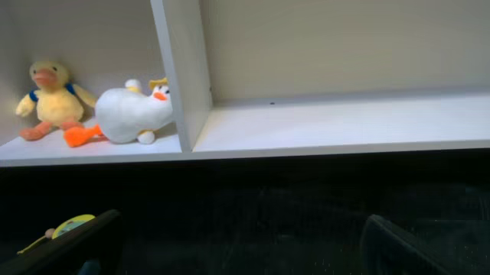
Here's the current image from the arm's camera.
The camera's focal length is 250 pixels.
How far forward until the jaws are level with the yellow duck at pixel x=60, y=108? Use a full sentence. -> Moving straight along its axis, the tool tip reaches the level of the yellow duck at pixel x=60, y=108 after 30.3 cm.
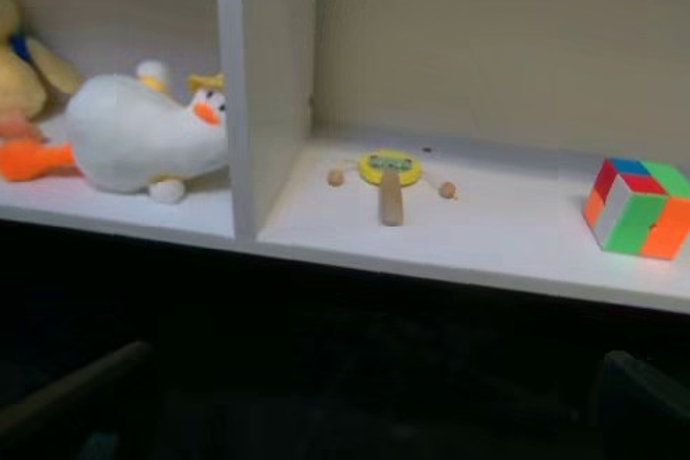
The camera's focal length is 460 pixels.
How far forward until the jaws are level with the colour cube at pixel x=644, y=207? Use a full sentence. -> Moving straight along its axis, the tool tip reaches the level of the colour cube at pixel x=644, y=207 after 19.0 cm.
